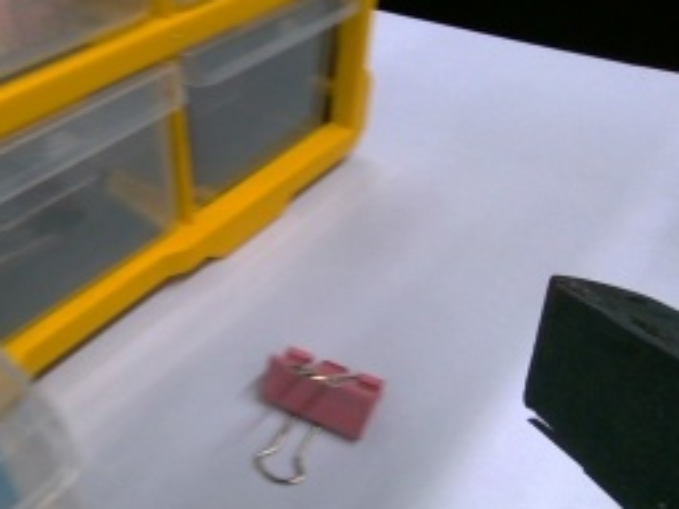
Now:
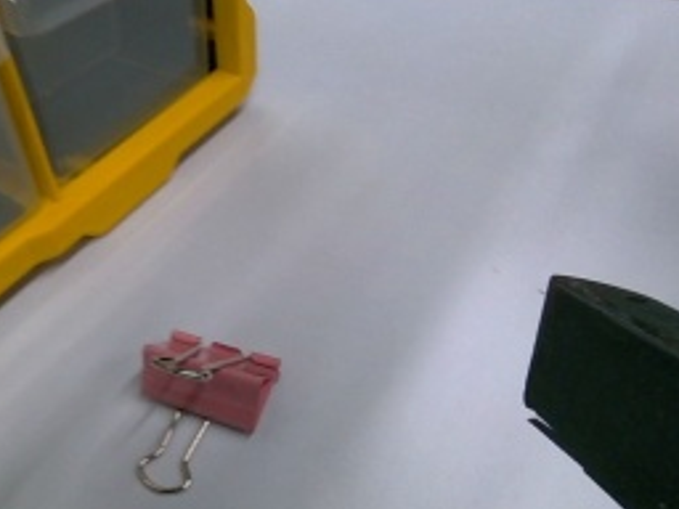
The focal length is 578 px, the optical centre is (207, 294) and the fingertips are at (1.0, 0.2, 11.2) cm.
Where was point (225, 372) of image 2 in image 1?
[342, 385]
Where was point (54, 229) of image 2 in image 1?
[188, 248]
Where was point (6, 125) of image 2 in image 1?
[163, 156]
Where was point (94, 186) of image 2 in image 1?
[223, 214]
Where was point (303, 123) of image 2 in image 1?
[404, 176]
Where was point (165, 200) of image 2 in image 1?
[278, 232]
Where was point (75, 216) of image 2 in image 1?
[206, 238]
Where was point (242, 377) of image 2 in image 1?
[355, 390]
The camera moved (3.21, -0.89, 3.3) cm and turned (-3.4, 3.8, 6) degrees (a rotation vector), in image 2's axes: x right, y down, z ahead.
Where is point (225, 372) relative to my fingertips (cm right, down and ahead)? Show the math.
In image 1: (342, 385)
Lens distortion: small
Without the rotation = (342, 385) rotated by (3.4, -3.8, -6) degrees = (308, 337)
Parallax in x = 308 - 225 = 83 px
Pixels from centre = 308 - 207 = 101 px
Depth = (focal length × move right - pixels from centre × move ahead) / parallax = (578 × 3.21 - 101 × 3.3) / 83 = (1855.38 - 333.3) / 83 = 1522.08 / 83 = 18.3 cm
Right of the camera = (x - centre x) × depth / focal length = (225 - 207) × 18.3 / 578 = 0.6 cm
Down from the camera = (y - centre y) × depth / focal length = (372 - 294) × 18.3 / 578 = 2.5 cm
From the fingertips = (right, down, depth) - fingertips = (0.6, 2.5, 18.3) - (1.0, 0.2, 11.2) = (-0.4, 2.3, 7.1) cm
Is that point where the fingertips would close? no
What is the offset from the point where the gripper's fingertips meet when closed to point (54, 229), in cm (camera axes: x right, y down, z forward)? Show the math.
In image 1: (188, 248)
Lens distortion: small
Without the rotation = (188, 248) rotated by (3.4, -3.8, -6) degrees = (143, 217)
Parallax in x = 143 - 54 = 89 px
Pixels from centre = 143 - 207 = -64 px
Depth = (focal length × move right - pixels from centre × move ahead) / parallax = (578 × 3.21 - (-64) × 3.3) / 89 = (1855.38 - (-211.2)) / 89 = 2066.58 / 89 = 23.2 cm
Right of the camera = (x - centre x) × depth / focal length = (54 - 207) × 23.2 / 578 = -6.1 cm
Down from the camera = (y - centre y) × depth / focal length = (229 - 294) × 23.2 / 578 = -2.6 cm
From the fingertips = (right, down, depth) - fingertips = (-6.1, -2.6, 23.2) - (1.0, 0.2, 11.2) = (-7.1, -2.8, 12.0) cm
Is that point where the fingertips would close? no
